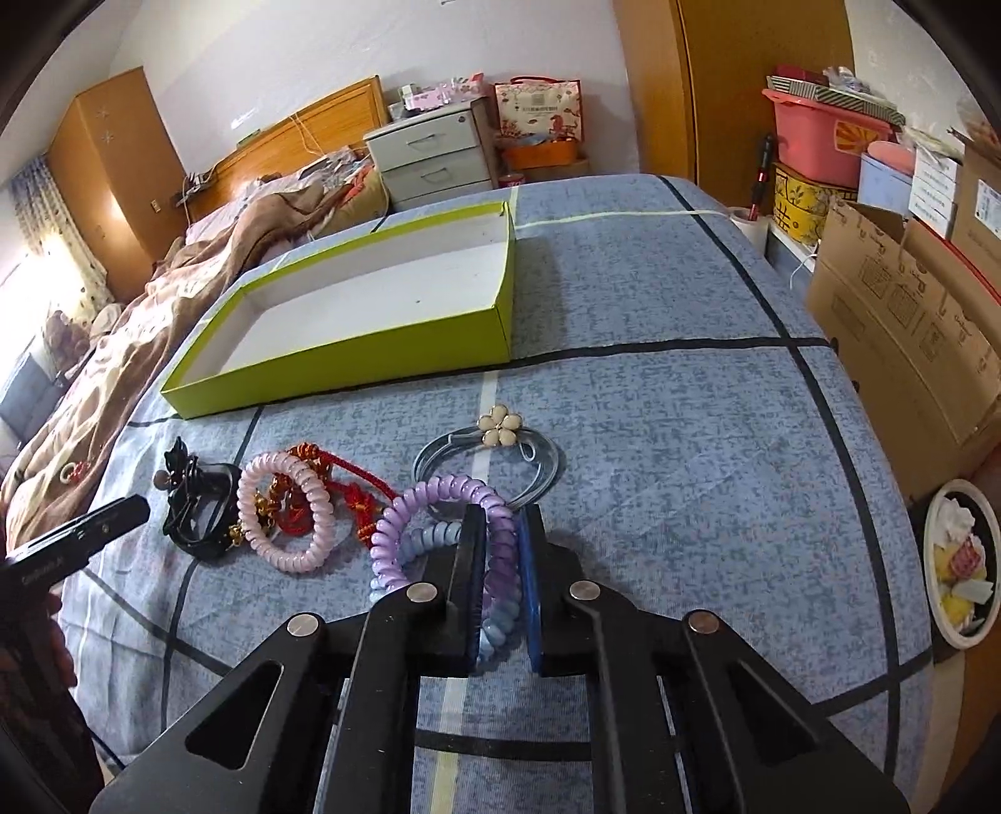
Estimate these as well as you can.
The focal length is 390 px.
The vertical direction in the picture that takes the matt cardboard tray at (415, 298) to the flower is down.
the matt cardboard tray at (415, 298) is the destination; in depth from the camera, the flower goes farther
